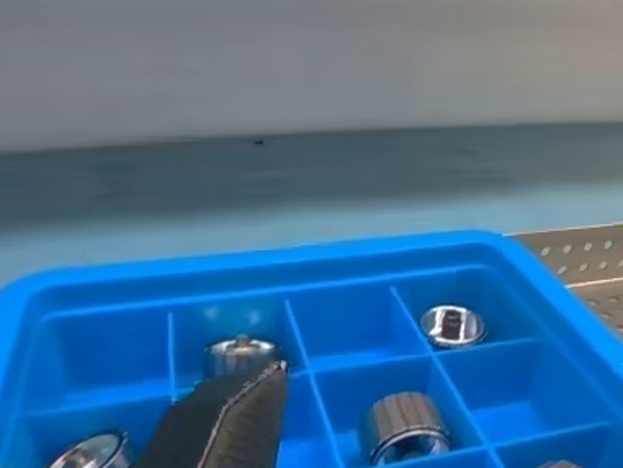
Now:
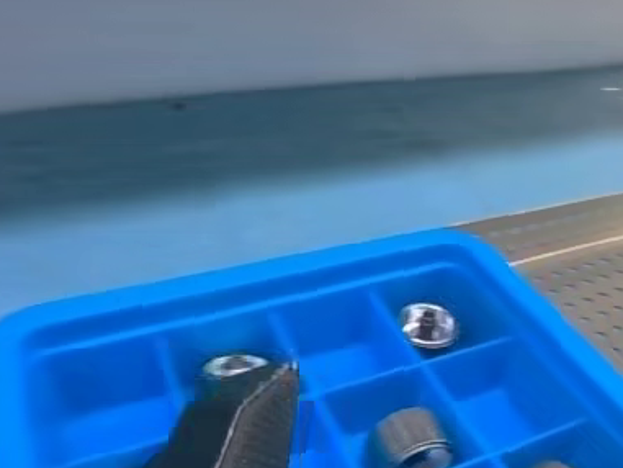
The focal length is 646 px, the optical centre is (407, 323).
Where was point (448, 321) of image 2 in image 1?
[474, 322]
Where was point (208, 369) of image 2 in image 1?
[216, 348]
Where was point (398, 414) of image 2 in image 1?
[394, 397]
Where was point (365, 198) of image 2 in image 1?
[421, 222]
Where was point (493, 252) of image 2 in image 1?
[526, 253]
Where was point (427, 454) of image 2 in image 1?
[421, 441]
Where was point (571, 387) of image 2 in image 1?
[594, 385]
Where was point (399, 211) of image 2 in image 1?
hidden
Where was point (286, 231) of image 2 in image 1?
hidden
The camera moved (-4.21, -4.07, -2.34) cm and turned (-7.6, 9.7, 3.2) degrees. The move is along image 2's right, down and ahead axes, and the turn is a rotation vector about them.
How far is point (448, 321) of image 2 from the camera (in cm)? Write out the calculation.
Same point in image 1: (474, 322)
Lens distortion: small
Without the rotation = (474, 322) rotated by (7.6, -9.7, -3.2) degrees = (362, 235)
Disparity in x = 362 − 448 = -86 px
Pixels from centre = 362 − 407 = -45 px
Depth = (focal length × move right − pixels from centre × move ahead) / disparity = (646 × (-4.21) − (-45) × (-2.34)) / (-86) = (-2719.66 − 105.3) / (-86) = -2824.96 / (-86) = 32.8 cm
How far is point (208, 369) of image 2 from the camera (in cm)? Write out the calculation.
Same point in image 1: (216, 348)
Lens distortion: small
Without the rotation = (216, 348) rotated by (7.6, -9.7, -3.2) degrees = (88, 275)
Disparity in x = 88 − 208 = -120 px
Pixels from centre = 88 − 407 = -319 px
Depth = (focal length × move right − pixels from centre × move ahead) / disparity = (646 × (-4.21) − (-319) × (-2.34)) / (-120) = (-2719.66 − 746.46) / (-120) = -3466.12 / (-120) = 28.9 cm
